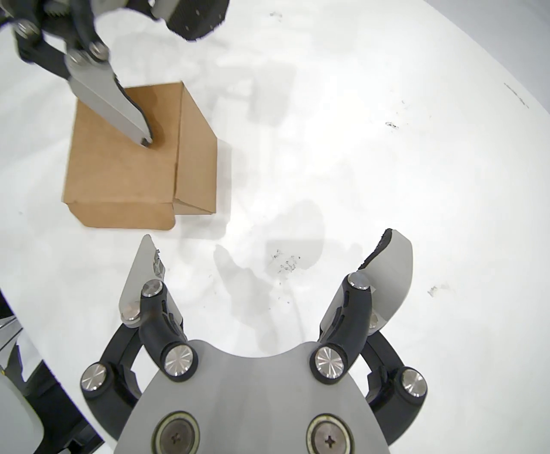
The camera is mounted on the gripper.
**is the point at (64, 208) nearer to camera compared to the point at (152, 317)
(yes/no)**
no

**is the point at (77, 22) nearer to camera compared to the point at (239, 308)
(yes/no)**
yes

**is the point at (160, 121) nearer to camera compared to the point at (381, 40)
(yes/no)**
yes

